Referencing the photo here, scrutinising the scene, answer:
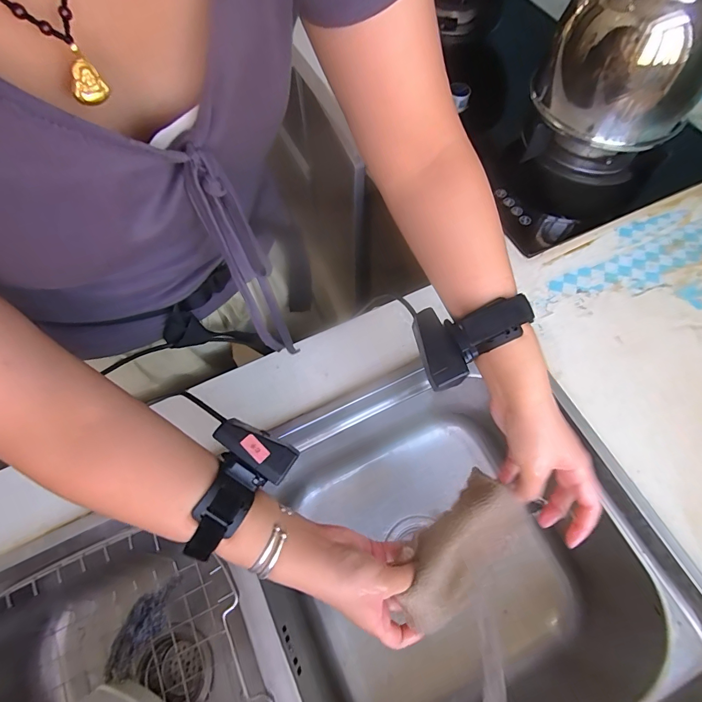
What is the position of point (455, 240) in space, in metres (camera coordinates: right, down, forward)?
(0.087, -0.091, 0.331)

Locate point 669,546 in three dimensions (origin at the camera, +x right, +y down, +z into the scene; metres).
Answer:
(0.320, 0.196, 0.401)

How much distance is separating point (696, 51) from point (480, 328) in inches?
18.62

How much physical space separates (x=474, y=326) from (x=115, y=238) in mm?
255

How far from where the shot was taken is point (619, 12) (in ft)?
1.529

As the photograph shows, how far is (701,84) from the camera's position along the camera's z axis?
1.673ft

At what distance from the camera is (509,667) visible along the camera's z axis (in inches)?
19.98

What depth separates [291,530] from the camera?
330 mm

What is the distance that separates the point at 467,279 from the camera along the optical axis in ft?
1.097

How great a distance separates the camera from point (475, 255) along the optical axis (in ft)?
1.078

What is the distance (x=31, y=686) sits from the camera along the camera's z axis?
0.465 metres

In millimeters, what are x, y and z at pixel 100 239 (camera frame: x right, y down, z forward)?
(-134, -60, 214)

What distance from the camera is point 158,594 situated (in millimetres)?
480

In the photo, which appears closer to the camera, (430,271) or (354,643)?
(430,271)

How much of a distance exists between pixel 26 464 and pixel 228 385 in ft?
0.696

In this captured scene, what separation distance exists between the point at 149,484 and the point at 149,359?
0.198m

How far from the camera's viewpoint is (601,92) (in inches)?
22.50

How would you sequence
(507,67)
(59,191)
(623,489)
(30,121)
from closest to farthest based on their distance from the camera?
(30,121), (59,191), (623,489), (507,67)

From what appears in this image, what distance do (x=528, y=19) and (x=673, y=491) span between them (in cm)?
91.2

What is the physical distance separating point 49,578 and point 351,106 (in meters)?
0.596

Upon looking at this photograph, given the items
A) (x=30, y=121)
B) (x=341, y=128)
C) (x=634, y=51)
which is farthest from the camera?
(x=341, y=128)

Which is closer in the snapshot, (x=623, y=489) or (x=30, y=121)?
(x=30, y=121)

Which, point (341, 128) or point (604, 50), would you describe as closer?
point (604, 50)
